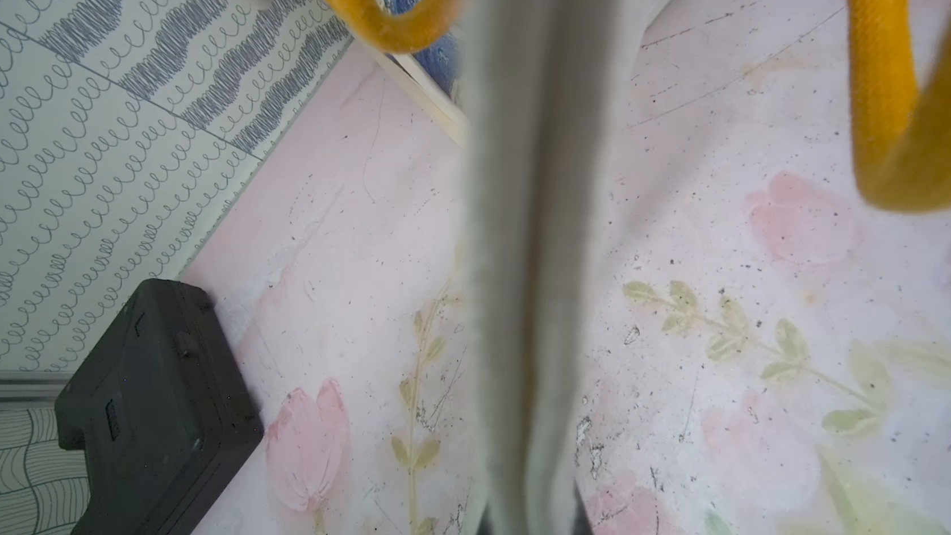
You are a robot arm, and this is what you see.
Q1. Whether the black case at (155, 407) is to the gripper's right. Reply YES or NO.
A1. NO

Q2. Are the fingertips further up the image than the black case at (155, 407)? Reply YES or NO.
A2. NO.

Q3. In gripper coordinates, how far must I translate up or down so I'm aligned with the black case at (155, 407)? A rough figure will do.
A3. The up/down offset of the black case at (155, 407) from the tool axis, in the tool frame, is 0.18 metres down.

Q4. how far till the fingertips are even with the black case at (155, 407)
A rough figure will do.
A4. Moving straight along its axis, the tool tip reaches the level of the black case at (155, 407) after 0.20 metres.

